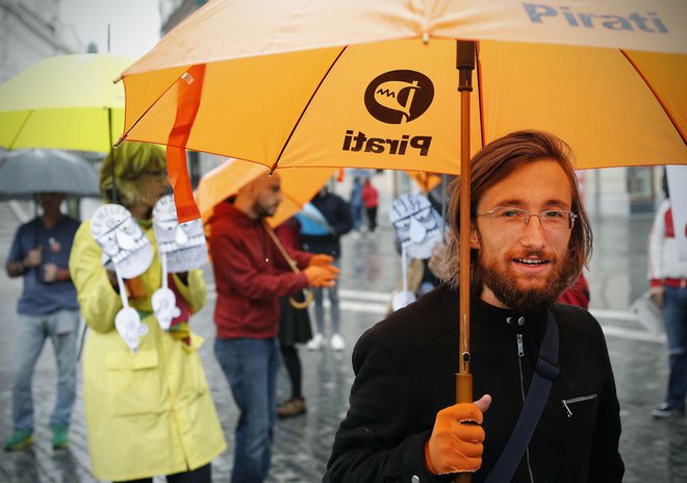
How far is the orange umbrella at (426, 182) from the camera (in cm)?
545.3
